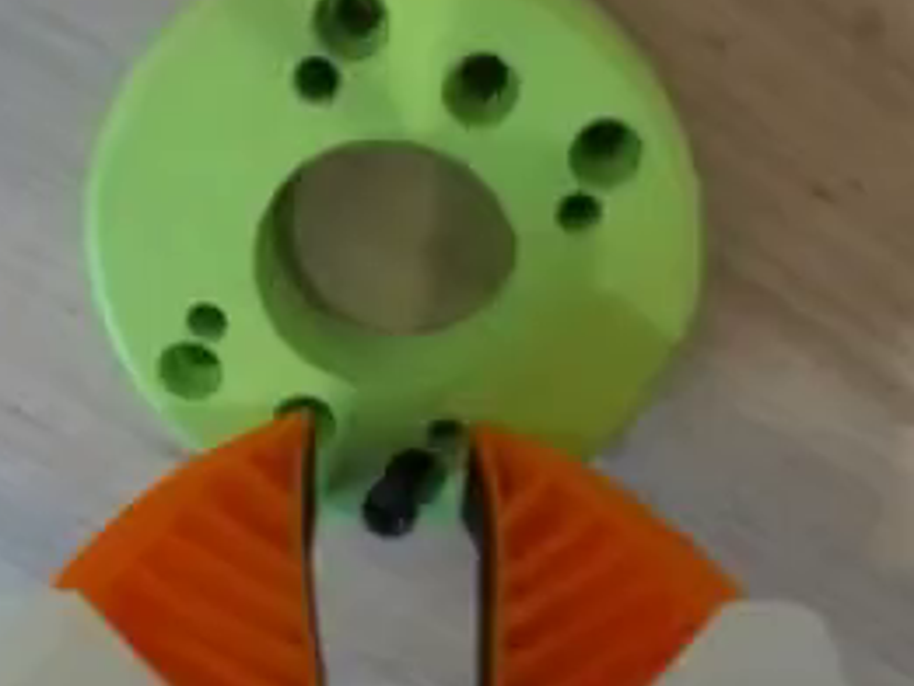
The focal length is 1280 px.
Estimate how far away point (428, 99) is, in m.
0.171
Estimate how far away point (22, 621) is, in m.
0.158
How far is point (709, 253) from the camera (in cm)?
19.9
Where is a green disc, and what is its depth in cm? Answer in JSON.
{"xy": [407, 40], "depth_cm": 16.8}
